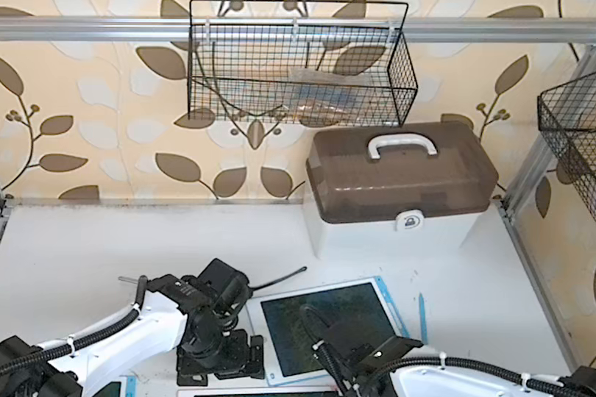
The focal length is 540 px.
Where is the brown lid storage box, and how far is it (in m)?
(371, 198), 1.094 m
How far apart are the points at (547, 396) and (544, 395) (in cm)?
0.7
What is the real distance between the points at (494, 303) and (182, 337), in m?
0.70
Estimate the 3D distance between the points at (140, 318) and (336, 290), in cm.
58.1
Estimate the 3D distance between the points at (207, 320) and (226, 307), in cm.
9.0
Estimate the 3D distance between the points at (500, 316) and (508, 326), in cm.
2.3
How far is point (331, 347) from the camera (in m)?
0.74
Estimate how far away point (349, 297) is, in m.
1.07
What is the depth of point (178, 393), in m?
0.95
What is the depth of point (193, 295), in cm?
66.5
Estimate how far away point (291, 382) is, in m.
0.96
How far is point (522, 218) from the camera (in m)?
1.26
